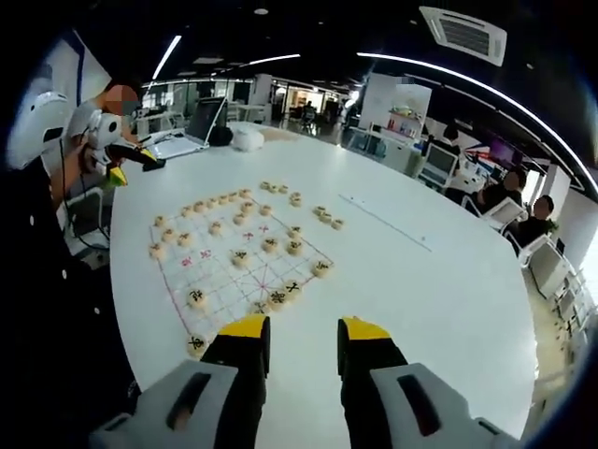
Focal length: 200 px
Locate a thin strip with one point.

[382, 220]

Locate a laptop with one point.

[192, 130]

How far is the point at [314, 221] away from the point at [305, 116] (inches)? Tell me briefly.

Straight-line distance, the point at [314, 221] to the point at [305, 116]: 244.4 inches.

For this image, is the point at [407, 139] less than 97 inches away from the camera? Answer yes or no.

no

